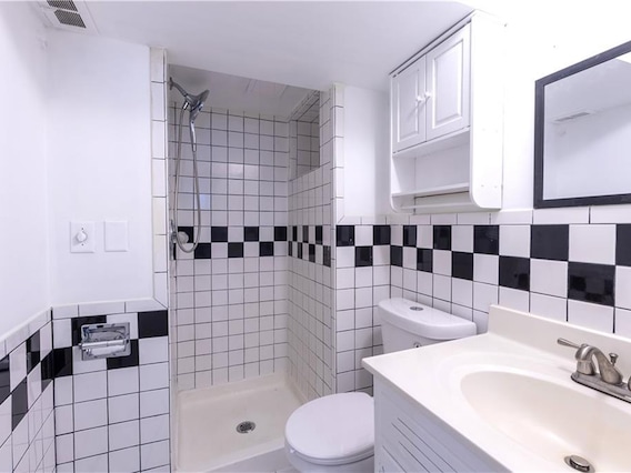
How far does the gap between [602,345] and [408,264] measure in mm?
845

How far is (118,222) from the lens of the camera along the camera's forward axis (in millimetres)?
1262

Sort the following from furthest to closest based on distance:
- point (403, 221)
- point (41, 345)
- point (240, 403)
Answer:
point (240, 403)
point (403, 221)
point (41, 345)

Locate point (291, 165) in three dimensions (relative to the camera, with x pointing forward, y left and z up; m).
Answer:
(2.43, 0.19, 0.56)

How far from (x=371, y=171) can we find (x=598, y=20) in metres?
1.02

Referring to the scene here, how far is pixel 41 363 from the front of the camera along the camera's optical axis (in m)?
1.11

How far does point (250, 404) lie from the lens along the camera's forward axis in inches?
85.5

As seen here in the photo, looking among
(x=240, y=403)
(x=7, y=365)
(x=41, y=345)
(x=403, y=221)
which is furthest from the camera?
(x=240, y=403)

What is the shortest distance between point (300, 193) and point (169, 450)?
1.59 metres

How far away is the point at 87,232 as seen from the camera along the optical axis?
1230mm

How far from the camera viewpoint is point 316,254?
191 cm

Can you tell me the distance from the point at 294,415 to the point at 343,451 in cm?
28

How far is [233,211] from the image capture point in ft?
7.56

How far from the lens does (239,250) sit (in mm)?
2331

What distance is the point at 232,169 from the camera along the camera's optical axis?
2.30 meters

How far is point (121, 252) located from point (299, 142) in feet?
5.10

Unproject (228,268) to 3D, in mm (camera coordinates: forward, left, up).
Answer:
(2303, 646, -234)

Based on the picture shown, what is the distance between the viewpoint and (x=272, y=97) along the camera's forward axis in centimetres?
208

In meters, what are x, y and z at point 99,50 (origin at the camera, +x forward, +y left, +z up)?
(1.24, 0.86, 0.74)

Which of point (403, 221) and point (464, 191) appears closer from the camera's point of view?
point (464, 191)

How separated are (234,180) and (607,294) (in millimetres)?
2109
